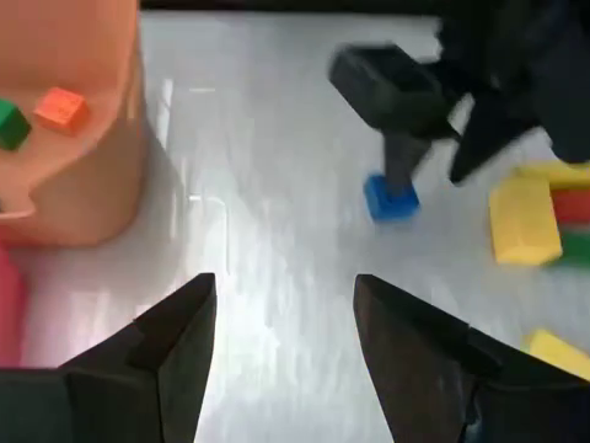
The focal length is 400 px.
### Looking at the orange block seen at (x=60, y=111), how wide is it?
1.5 inches

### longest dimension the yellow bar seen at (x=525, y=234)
2.6 inches

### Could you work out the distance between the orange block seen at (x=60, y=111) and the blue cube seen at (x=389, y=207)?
10.8 inches

